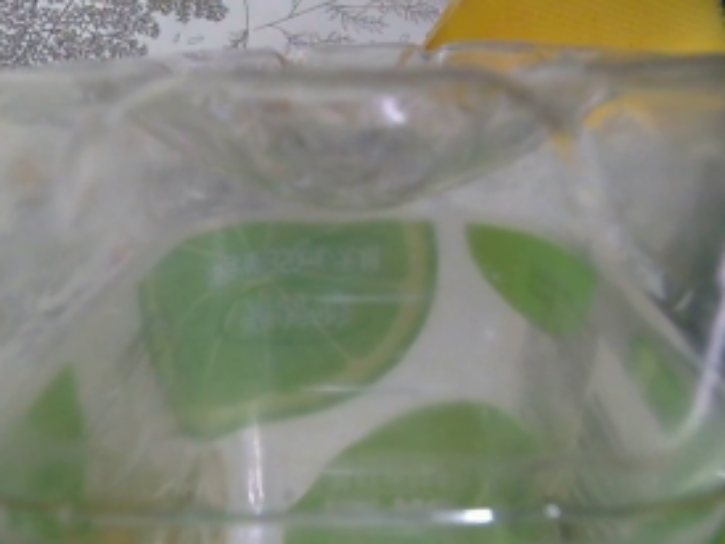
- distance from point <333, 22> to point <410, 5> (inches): 2
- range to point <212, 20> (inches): 12
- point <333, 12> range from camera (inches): 13
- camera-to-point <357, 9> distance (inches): 13
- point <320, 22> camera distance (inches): 13
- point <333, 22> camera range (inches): 13
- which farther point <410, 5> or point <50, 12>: point <410, 5>
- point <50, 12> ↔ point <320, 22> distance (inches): 6
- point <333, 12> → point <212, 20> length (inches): 3
